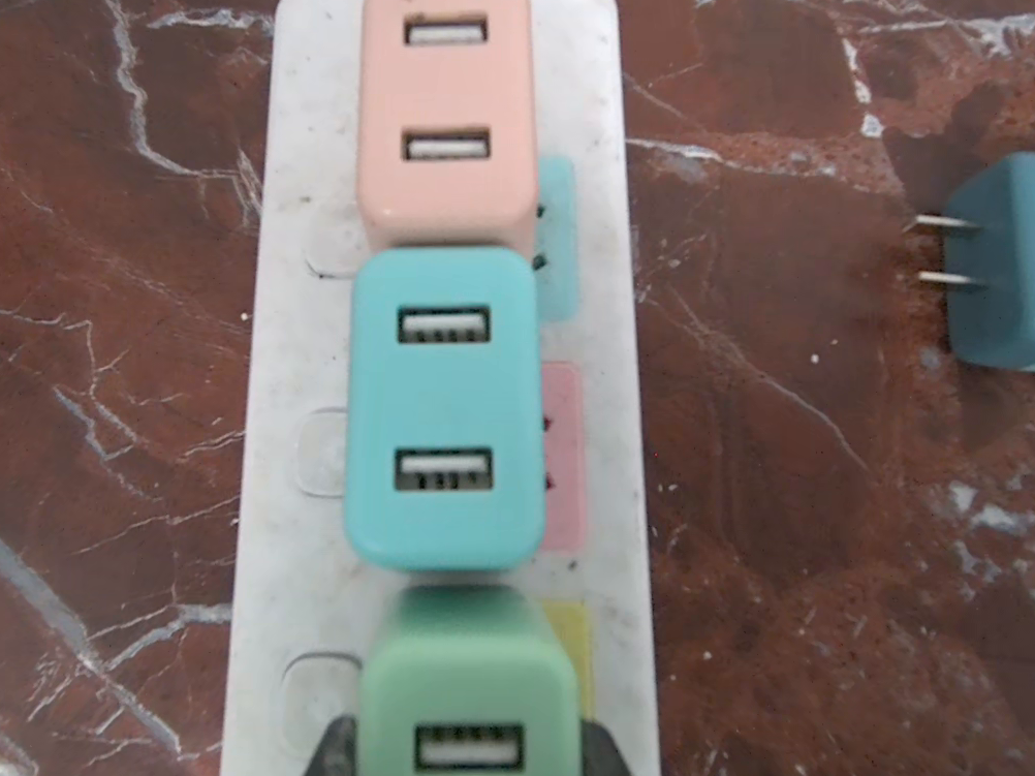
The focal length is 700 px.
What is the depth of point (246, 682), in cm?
12.6
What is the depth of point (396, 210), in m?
0.10
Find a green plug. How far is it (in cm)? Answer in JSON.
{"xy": [465, 697], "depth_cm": 7.8}
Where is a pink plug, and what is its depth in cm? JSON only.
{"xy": [446, 105], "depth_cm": 10.0}
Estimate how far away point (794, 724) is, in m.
0.15
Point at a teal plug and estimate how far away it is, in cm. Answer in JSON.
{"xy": [444, 408], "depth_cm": 9.0}
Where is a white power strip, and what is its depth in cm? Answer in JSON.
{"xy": [599, 331], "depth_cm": 14.0}
